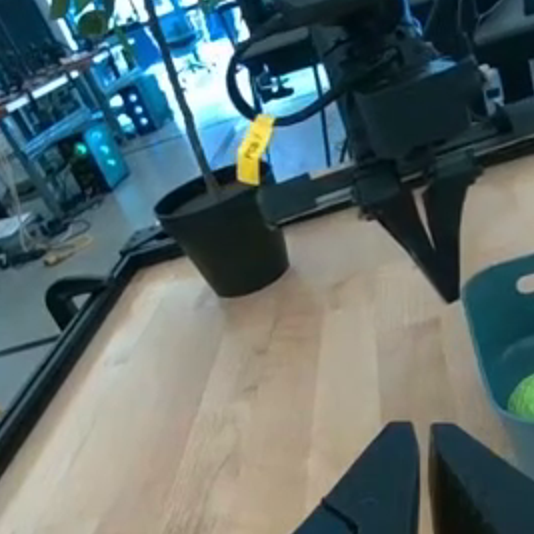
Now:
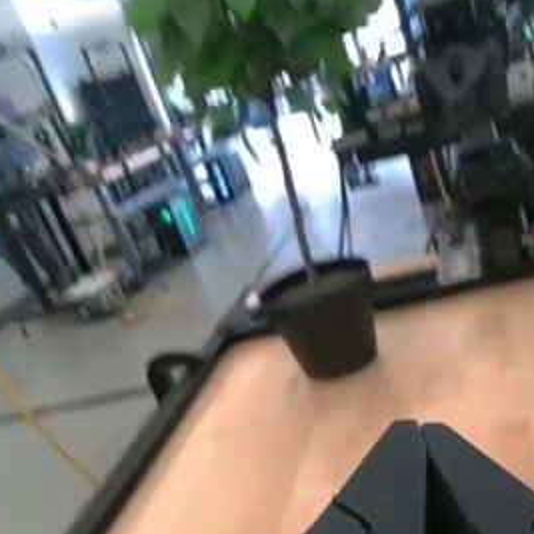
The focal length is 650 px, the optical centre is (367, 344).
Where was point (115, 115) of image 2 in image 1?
[11, 37]
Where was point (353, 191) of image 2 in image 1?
[266, 102]
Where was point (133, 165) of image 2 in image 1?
[38, 94]
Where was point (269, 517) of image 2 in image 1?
[173, 436]
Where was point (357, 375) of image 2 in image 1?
[269, 288]
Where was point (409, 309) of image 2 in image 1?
[322, 220]
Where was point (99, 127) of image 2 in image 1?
out of view
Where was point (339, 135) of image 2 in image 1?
[246, 42]
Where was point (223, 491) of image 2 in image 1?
[126, 415]
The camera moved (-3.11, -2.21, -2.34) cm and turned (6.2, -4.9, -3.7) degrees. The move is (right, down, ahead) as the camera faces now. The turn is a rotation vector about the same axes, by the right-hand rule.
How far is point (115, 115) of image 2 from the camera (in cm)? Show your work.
Match in image 1: (11, 37)
Lens distortion: small
Without the rotation = (11, 37) rotated by (-6.2, 4.9, 3.7) degrees = (110, 111)
Shift in x = 110 - 115 = -5 px, too small to triangulate
Depth ≈ 505.6 cm
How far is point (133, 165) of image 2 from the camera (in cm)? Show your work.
Match in image 1: (38, 94)
Lens distortion: small
Without the rotation = (38, 94) rotated by (-6.2, 4.9, 3.7) degrees = (128, 162)
Shift in x = 128 - 133 = -5 px, too small to triangulate
Depth ≈ 505.8 cm
